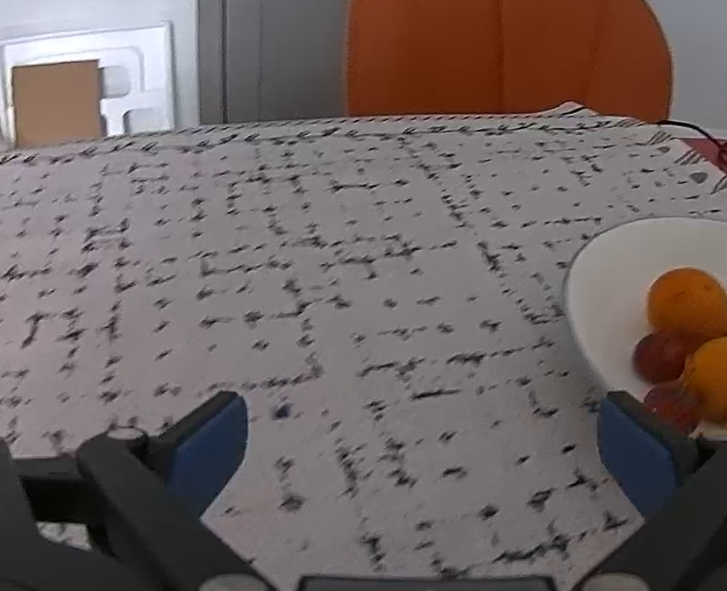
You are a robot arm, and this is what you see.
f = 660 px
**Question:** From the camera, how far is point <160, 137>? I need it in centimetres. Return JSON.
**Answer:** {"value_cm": 47.4}

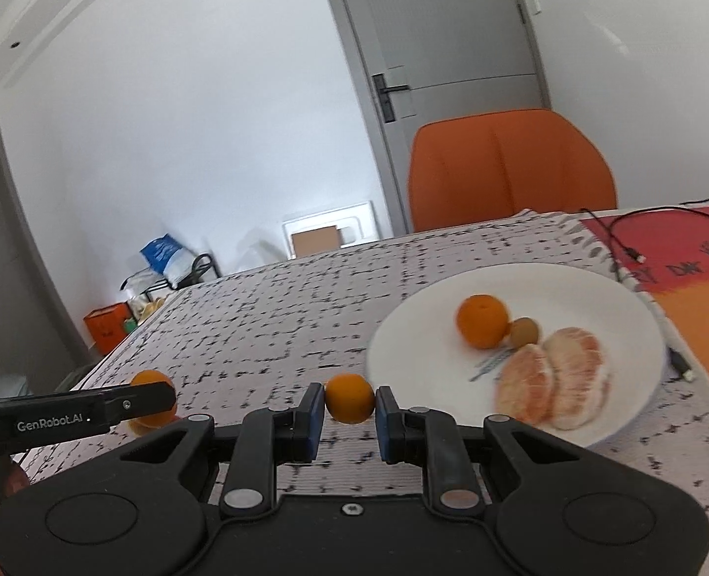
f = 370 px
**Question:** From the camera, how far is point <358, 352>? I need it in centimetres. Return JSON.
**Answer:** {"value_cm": 31.9}

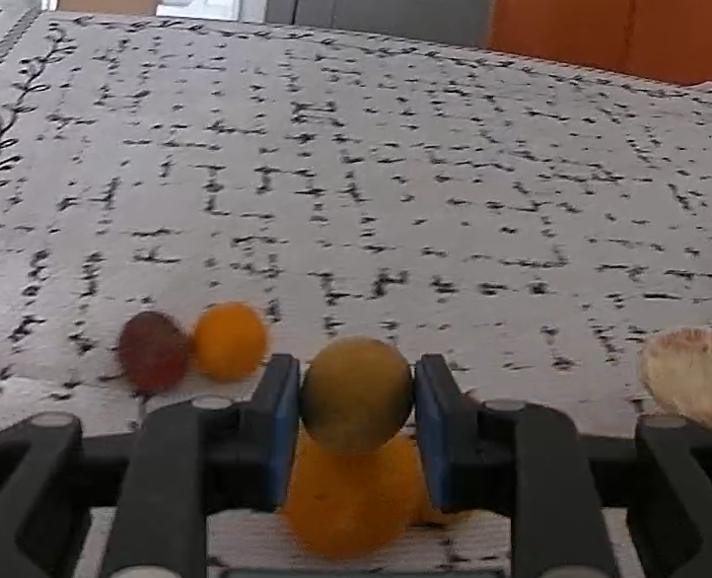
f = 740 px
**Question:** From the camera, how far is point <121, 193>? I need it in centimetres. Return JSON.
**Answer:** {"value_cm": 30.8}

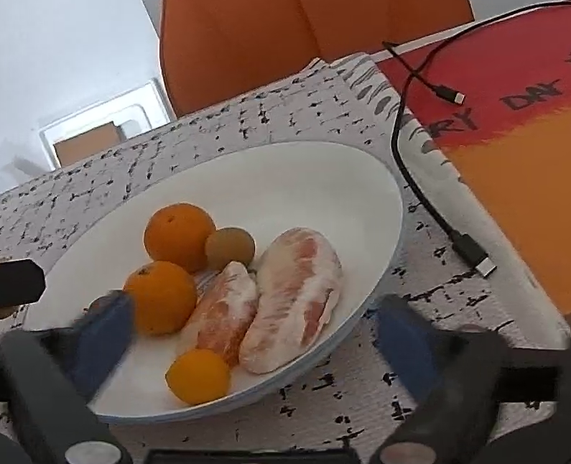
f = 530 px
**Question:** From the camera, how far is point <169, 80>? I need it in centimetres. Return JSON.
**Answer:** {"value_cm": 71.8}

